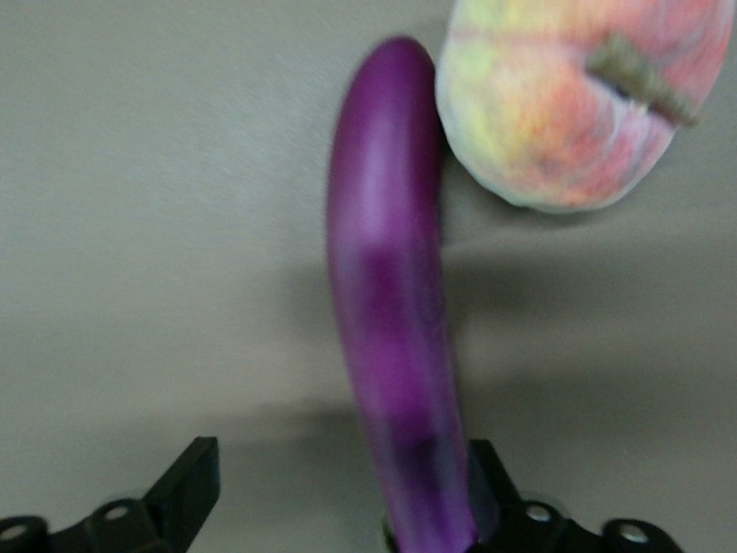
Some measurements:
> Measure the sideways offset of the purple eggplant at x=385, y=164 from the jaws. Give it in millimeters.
15 mm to the right
